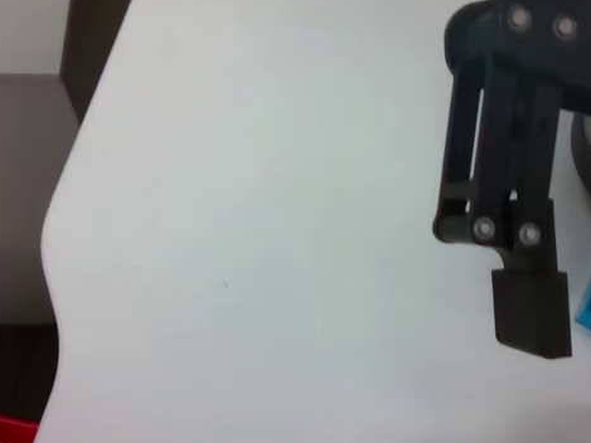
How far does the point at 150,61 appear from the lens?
0.305m

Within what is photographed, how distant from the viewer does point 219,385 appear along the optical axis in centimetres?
24.5

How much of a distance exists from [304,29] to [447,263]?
11.6 cm

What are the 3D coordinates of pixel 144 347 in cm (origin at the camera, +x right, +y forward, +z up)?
(-5.0, 25.1, -4.2)

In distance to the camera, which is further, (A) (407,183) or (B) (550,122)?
(A) (407,183)

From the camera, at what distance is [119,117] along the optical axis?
0.961 feet

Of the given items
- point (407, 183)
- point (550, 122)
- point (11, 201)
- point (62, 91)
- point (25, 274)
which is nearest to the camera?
point (550, 122)

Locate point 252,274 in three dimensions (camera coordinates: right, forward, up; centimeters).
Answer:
(-1.5, 26.3, -1.9)

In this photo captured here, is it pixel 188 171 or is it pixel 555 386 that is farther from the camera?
pixel 188 171

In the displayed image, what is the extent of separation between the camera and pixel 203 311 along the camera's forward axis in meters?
0.257

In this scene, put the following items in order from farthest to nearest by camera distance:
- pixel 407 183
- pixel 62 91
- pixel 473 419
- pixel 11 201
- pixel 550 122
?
pixel 11 201, pixel 62 91, pixel 407 183, pixel 473 419, pixel 550 122

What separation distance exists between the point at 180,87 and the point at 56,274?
3.45 inches

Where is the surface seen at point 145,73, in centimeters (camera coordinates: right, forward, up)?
(-5.9, 30.3, 5.8)

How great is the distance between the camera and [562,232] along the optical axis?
0.271 meters

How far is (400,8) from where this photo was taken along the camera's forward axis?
0.318 m

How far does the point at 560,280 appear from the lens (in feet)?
0.560

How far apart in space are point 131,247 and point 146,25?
0.327 ft

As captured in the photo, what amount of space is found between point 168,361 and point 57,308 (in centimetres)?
4.3

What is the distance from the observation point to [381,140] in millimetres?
289

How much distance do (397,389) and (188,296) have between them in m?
0.076

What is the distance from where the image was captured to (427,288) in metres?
0.261

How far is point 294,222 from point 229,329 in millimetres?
46

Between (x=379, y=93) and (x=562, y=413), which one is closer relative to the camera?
(x=562, y=413)
